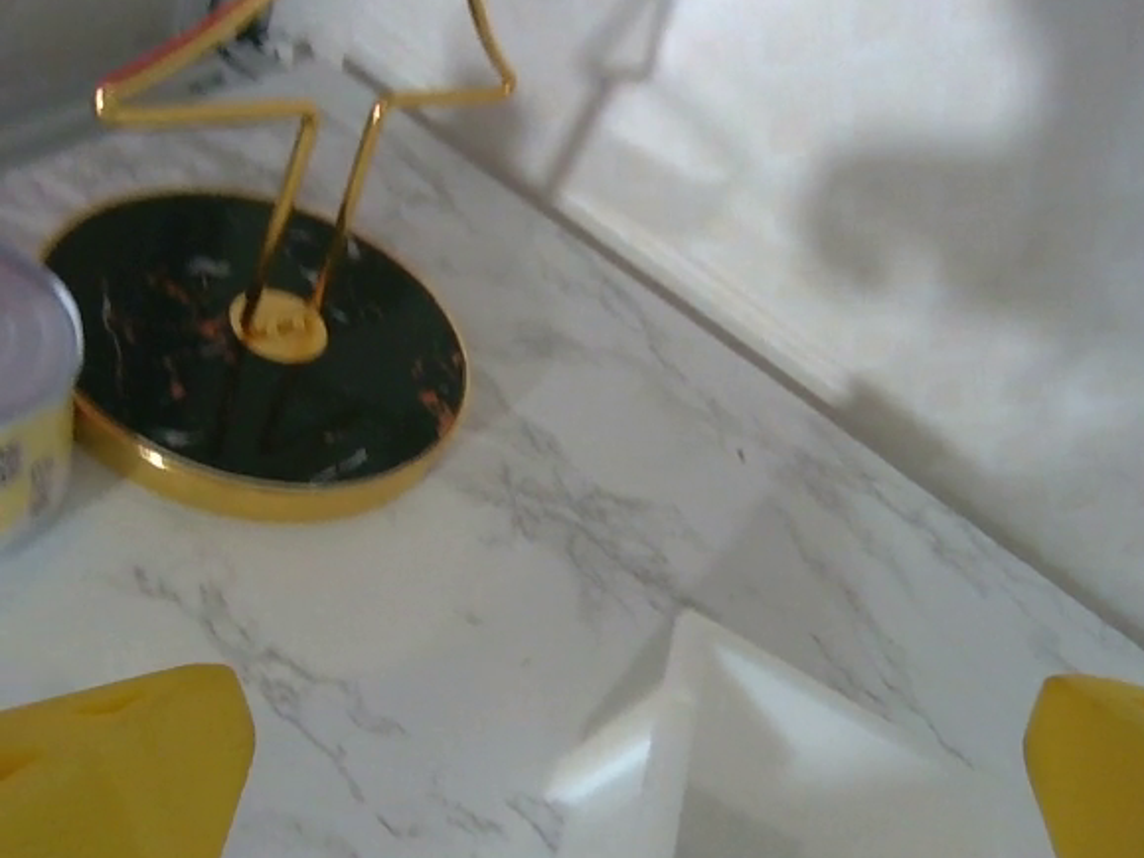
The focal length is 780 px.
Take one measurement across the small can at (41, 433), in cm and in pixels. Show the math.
Actual size ≈ 7.6 cm
Edges: (41, 265), (41, 524)
Apparent size = 524 - 265 = 259 px
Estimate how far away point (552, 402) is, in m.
0.388
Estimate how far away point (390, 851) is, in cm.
23.1
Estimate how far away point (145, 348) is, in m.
0.262
